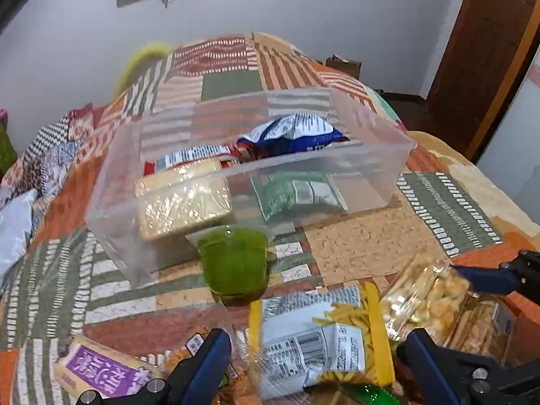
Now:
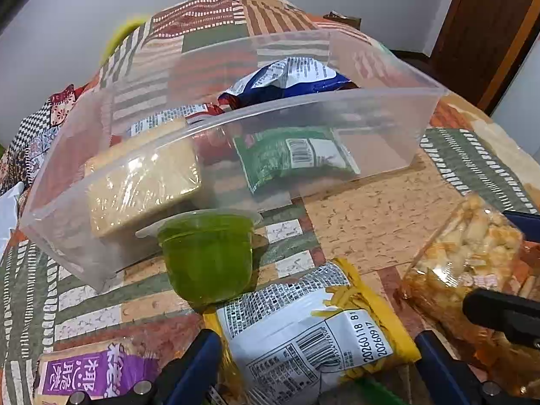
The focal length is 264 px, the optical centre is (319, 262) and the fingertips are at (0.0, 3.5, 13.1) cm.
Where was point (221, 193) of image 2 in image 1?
[241, 219]
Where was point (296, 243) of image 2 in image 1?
[298, 259]
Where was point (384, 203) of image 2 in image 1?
[366, 233]
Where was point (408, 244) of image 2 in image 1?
[383, 263]
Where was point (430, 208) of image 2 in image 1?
[402, 238]
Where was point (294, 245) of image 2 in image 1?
[296, 260]
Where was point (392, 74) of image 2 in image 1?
[378, 130]
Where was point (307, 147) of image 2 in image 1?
[308, 188]
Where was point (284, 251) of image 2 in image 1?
[289, 264]
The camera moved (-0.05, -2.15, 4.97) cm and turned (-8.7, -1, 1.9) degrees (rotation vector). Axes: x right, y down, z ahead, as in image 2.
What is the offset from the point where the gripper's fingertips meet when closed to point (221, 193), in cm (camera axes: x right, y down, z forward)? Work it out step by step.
In image 1: (241, 219)
Lens distortion: too large to triangulate
Depth ≈ 13.3 cm
Right of the camera ≈ -5.3 cm
Down from the camera ≈ -3.7 cm
From the fingertips = (right, down, depth) − fingertips = (-5.3, -3.7, 13.3) − (0.0, 3.5, 13.1) = (-5.3, -7.2, 0.2) cm
Would the fingertips close on that exact spot? no
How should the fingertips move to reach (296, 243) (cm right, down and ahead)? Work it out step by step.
In image 1: (298, 259)
Lens distortion: small
Without the rotation = (298, 259) rotated by (8.7, 1, -1.9) degrees = (302, 219)
Disparity in y = 219 − 243 = -24 px
Pixels from centre = 219 − 262 = -43 px
Depth = (focal length × move down − pixels from centre × move ahead) ÷ disparity = (264 × (-2.15) − (-43) × 4.97) ÷ (-24) = (-567.6 − (-213.71)) ÷ (-24) = -353.89 ÷ (-24) = 14.7 cm
Right of the camera = (x − centre x) × depth ÷ focal length = (296 − 319) × 14.7 ÷ 264 = -1.3 cm
Down from the camera = (y − centre y) × depth ÷ focal length = (243 − 262) × 14.7 ÷ 264 = -1.1 cm
From the fingertips = (right, down, depth) − fingertips = (-1.3, -1.1, 14.7) − (0.0, 3.5, 13.1) = (-1.3, -4.6, 1.6) cm
Would the fingertips close on that exact spot? no
